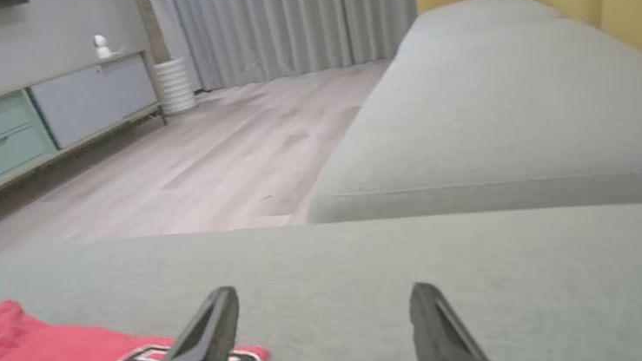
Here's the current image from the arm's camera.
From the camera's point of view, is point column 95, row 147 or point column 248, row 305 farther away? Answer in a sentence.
Between point column 248, row 305 and point column 95, row 147, the one lying at greater depth is point column 95, row 147.
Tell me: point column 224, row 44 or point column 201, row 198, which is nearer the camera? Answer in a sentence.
Between point column 224, row 44 and point column 201, row 198, the one that comes first in depth is point column 201, row 198.
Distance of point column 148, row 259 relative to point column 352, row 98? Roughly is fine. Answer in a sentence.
Going straight from point column 352, row 98 to point column 148, row 259 covers 7 feet.
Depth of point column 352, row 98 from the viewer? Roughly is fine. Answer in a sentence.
The z-distance from the camera to point column 352, row 98 is 8 feet.
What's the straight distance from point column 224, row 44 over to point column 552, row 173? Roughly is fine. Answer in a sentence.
Taking depth into account, point column 224, row 44 and point column 552, row 173 are 12 feet apart.
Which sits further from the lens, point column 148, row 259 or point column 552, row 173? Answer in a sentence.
Of point column 552, row 173 and point column 148, row 259, the one farther from the camera is point column 552, row 173.
